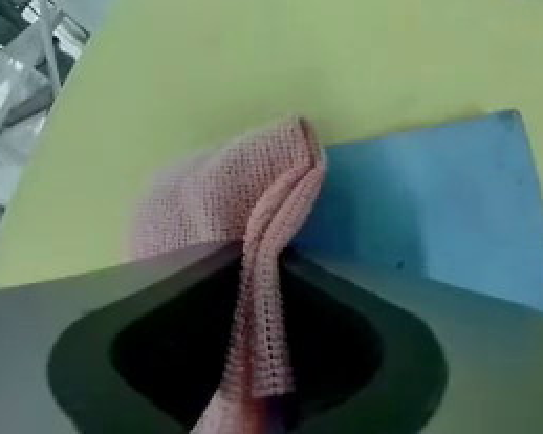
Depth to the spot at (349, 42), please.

13.4 cm

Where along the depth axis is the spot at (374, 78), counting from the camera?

12.5 cm

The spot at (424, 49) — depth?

11.4 cm

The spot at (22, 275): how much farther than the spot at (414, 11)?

10.9 cm

